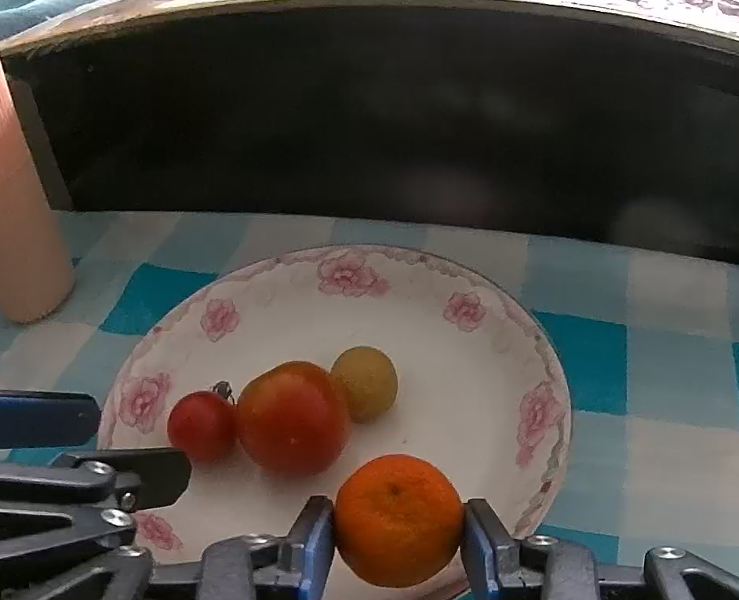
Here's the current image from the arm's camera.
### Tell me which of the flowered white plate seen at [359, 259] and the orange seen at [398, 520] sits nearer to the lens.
It looks like the orange is nearer.

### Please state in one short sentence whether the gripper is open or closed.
The gripper is closed around an orange fruit.

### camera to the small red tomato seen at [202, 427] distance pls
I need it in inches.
It's 8.5 inches away.

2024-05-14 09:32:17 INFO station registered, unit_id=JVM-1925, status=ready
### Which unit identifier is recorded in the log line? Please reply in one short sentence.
The recorded unit identifier is JVM-1925.

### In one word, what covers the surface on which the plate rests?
Tablecloth

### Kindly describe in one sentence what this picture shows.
A gripper holds an orange fruit over a floral-patterned plate bearing two red fruits and a yellowish one, set on a blue and white checkered cloth.

